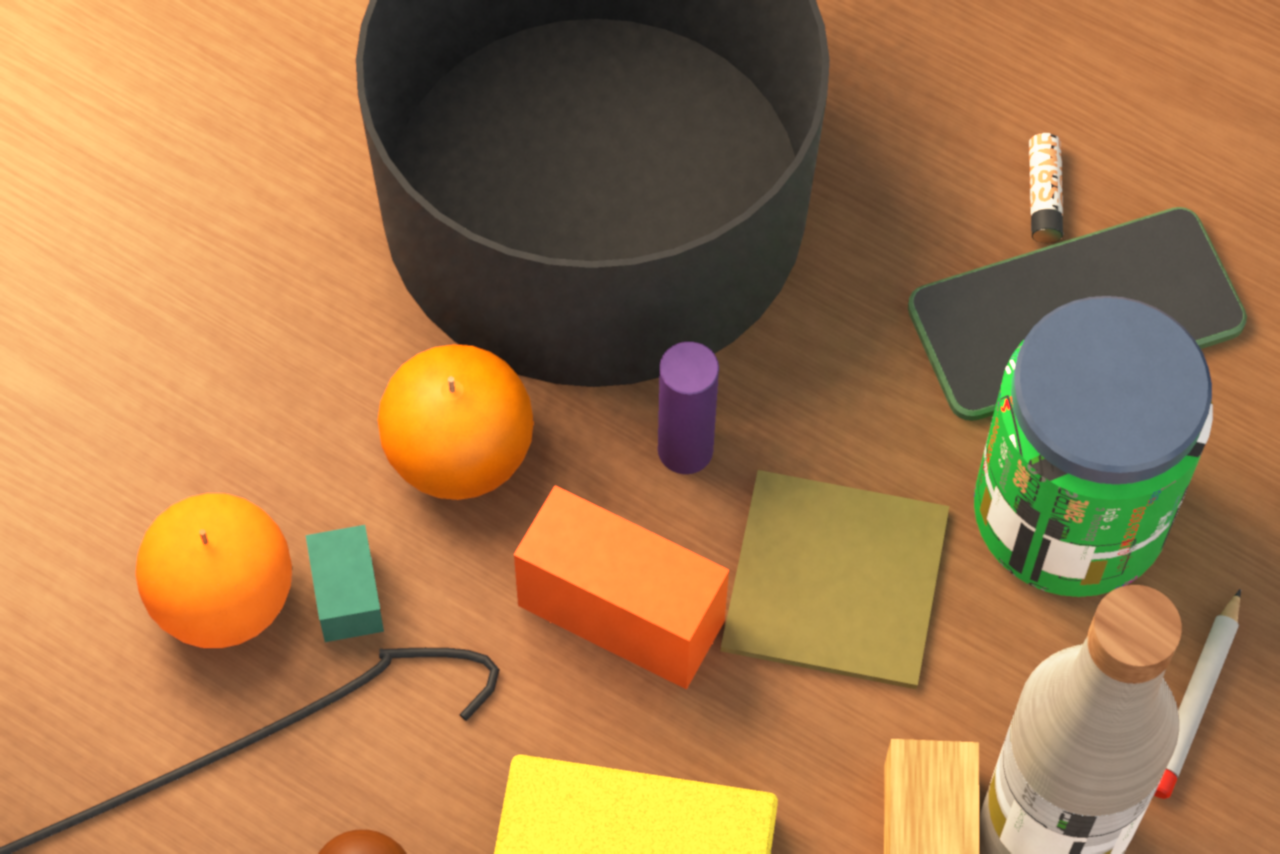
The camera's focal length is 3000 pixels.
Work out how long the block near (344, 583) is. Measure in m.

approximately 0.05 meters

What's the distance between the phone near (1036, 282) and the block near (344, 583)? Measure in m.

approximately 0.34 meters

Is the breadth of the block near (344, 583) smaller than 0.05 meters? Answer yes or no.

yes

